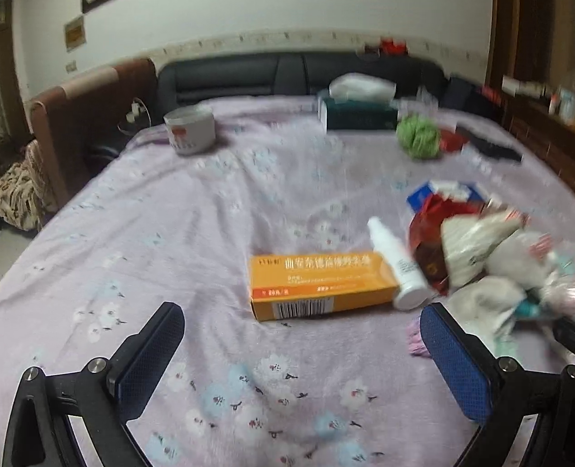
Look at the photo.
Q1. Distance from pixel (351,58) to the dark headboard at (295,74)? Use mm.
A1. 330 mm

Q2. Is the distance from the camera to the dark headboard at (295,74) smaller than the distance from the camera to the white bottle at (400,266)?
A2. no

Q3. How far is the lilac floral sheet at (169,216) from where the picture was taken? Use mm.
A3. 302 mm

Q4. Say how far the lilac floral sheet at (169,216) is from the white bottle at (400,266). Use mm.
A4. 249 mm

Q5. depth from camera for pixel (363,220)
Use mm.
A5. 291 mm

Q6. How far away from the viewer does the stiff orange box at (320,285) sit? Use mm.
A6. 191 mm

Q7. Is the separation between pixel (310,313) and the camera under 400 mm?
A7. yes

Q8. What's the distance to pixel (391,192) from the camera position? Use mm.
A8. 333 mm

